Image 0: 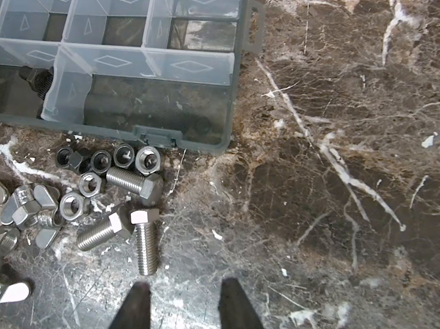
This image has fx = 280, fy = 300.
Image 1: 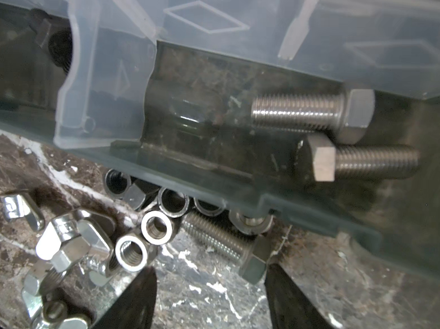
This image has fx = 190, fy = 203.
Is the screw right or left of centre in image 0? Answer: left
